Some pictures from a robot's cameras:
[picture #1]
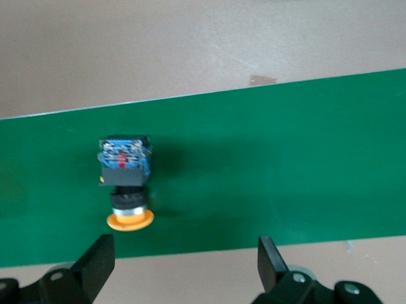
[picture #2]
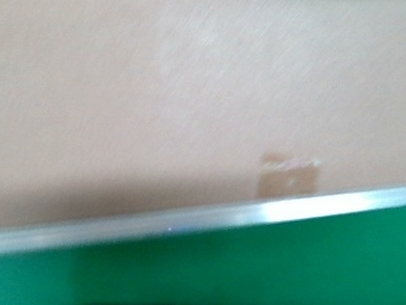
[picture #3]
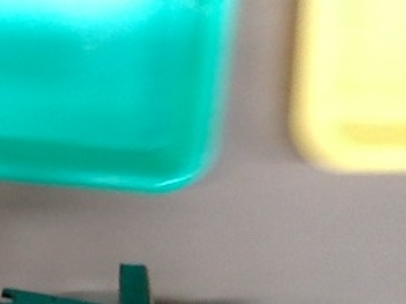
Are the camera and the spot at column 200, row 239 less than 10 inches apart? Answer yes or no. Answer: No.
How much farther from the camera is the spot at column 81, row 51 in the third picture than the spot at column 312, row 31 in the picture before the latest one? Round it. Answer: 5 inches.
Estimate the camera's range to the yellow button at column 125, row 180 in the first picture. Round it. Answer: Approximately 7 inches.
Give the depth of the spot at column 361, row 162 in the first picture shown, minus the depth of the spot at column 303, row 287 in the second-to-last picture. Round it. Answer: 2 inches.
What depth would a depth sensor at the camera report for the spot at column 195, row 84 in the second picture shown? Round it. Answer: Approximately 9 inches.
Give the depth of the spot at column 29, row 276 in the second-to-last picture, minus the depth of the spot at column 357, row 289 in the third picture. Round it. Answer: -12 inches.
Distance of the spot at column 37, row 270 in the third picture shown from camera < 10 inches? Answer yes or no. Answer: No.
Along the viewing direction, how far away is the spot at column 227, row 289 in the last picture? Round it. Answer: Approximately 17 inches.
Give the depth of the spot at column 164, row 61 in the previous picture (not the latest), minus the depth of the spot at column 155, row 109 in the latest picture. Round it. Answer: -6 inches.
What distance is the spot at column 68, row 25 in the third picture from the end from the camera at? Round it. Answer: Approximately 11 inches.
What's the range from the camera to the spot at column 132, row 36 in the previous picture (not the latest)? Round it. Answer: Approximately 9 inches.
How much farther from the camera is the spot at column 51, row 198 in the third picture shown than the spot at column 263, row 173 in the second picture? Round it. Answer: 6 inches.
